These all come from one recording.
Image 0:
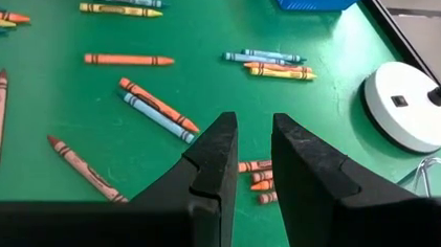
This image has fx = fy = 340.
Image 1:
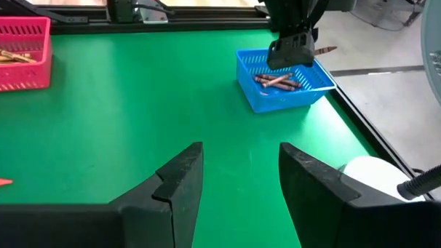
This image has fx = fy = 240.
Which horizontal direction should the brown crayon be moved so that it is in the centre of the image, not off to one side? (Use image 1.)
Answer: Left.
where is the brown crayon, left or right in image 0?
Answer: Left.
